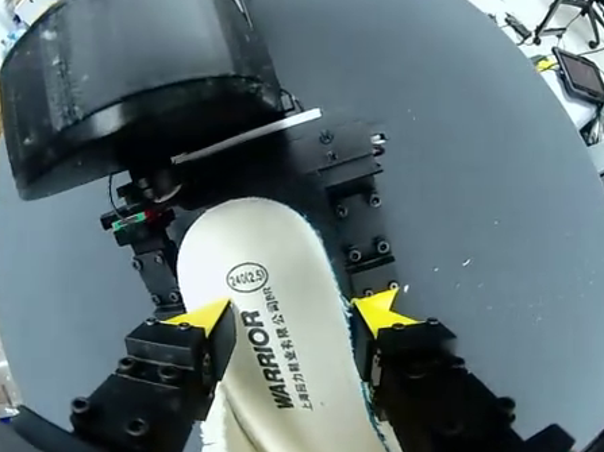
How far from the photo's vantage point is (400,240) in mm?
153

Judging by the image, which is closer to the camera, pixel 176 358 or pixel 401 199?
pixel 176 358

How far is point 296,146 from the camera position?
0.306ft

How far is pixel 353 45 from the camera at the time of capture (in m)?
0.18

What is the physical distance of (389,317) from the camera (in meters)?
0.09

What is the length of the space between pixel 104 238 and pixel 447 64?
0.29m

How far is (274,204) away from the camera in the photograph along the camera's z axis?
105 mm

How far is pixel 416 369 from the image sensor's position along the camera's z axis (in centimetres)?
6.5

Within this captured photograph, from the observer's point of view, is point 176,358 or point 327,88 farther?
point 327,88

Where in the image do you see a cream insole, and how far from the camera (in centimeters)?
(270, 355), 10.4 centimeters

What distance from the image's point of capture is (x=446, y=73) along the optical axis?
0.16 meters

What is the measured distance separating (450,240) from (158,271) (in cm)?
15.6

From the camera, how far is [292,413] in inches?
3.99

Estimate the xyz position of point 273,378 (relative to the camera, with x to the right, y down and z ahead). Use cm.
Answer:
(-1.1, 6.2, 10.4)

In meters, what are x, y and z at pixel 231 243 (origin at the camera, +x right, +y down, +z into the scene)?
(-0.027, 0.007, 0.107)

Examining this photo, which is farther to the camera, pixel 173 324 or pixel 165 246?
pixel 165 246

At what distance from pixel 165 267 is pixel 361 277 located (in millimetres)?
90

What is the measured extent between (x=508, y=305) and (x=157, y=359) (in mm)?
179
